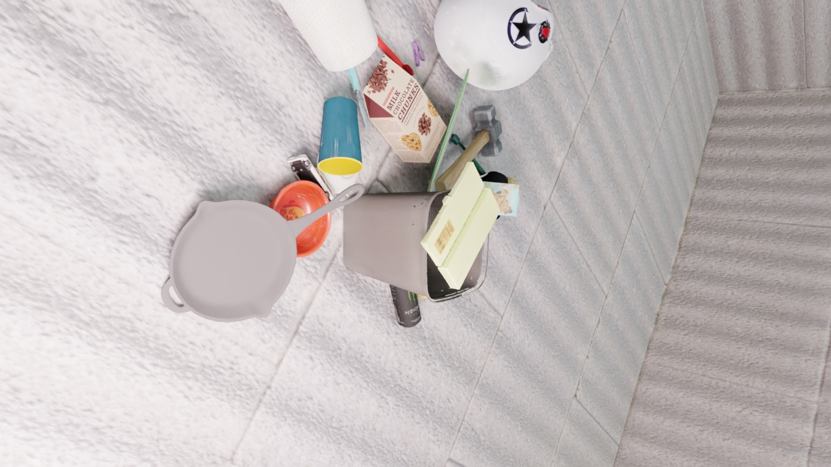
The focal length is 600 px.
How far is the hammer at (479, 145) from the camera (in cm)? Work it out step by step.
Edge pixels: (492, 104), (447, 190)
Real span parallel to the image plane ≈ 21.6 cm
Span in pixels = √((492 − 447)² + (190 − 104)²) = 97 px
Depth = focal length × real span ÷ span in pixels = 600 × 21.6 ÷ 97 = 133.6 cm
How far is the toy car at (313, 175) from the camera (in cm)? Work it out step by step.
Edge pixels: (297, 155), (329, 200)
Real span parallel to the image plane ≈ 9.6 cm
Span in pixels = √((329 − 297)² + (200 − 155)²) = 55 px
Depth = focal length × real span ÷ span in pixels = 600 × 9.6 ÷ 55 = 104.7 cm
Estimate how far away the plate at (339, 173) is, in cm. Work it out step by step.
Edge pixels: (317, 167), (362, 167)
Real span parallel to the image plane ≈ 8.3 cm
Span in pixels = 362 − 317 = 45 px
Depth = focal length × real span ÷ span in pixels = 600 × 8.3 ÷ 45 = 110.7 cm
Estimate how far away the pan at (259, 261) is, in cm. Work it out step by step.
Edge pixels: (165, 304), (363, 187)
Real span parallel to the image plane ≈ 36.1 cm
Span in pixels = √((363 − 165)² + (304 − 187)²) = 230 px
Depth = focal length × real span ÷ span in pixels = 600 × 36.1 ÷ 230 = 94.2 cm
